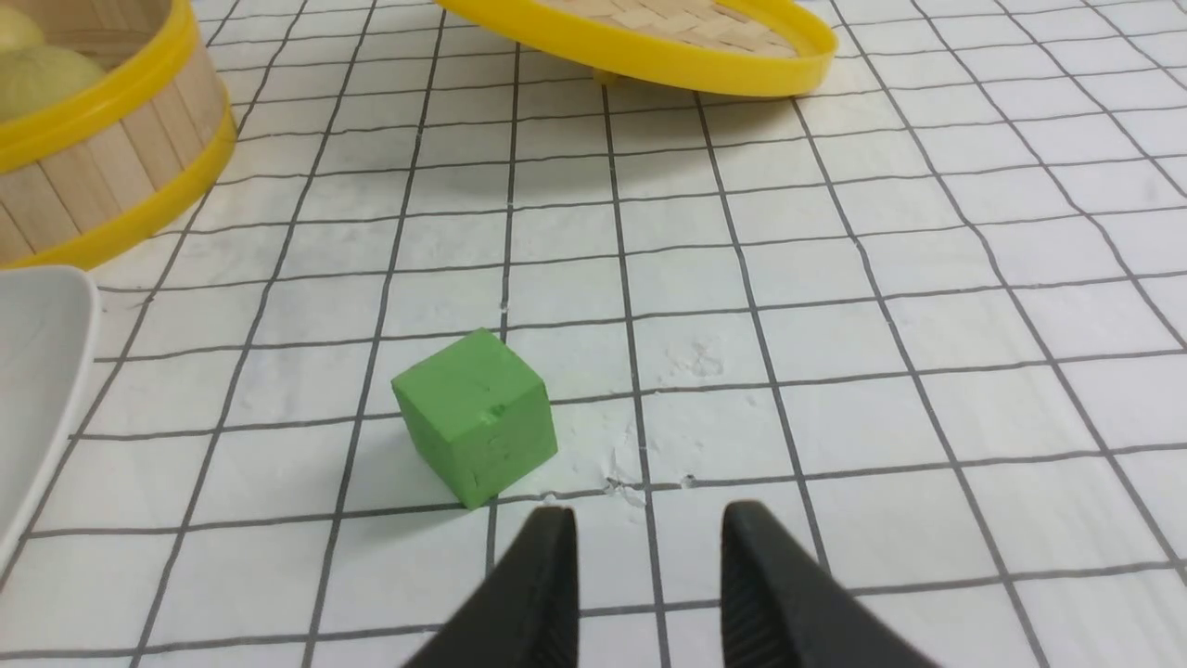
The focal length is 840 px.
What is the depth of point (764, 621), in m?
0.089
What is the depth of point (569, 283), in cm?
33.8
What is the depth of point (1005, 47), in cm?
46.5
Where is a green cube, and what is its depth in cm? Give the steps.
Location: (471, 395)
Endpoints: (439, 352), (520, 477)
Apparent size = sqrt((520 - 439)^2 + (477 - 352)^2) = 149 px
Physical size: about 4.7 cm
Depth = focal length * physical size / apparent size = 840 * 4.7 / 149 = 26.5 cm
